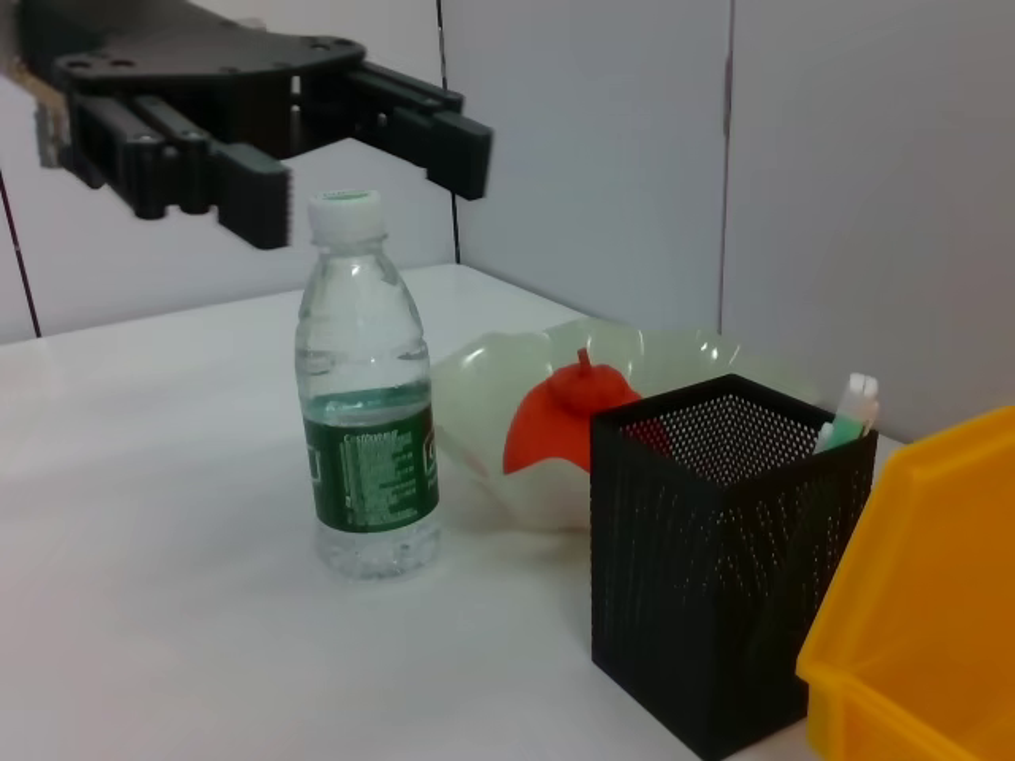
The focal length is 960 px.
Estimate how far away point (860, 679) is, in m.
0.291
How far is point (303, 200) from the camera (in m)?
0.903
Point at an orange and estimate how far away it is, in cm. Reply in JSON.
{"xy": [559, 419], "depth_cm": 48.8}
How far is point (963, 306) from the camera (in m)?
0.511
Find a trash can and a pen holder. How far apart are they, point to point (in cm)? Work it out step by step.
Trash can: pixel (936, 636), depth ≈ 30.9 cm
Pen holder: pixel (722, 555), depth ≈ 30.3 cm
Gap in the image plane ≈ 7.4 cm
Depth gap = 30.9 - 30.3 = 0.6 cm
Total distance = √(gap in the image plane² + depth gap²) = √(7.4² + 0.6²) = 7.4 cm
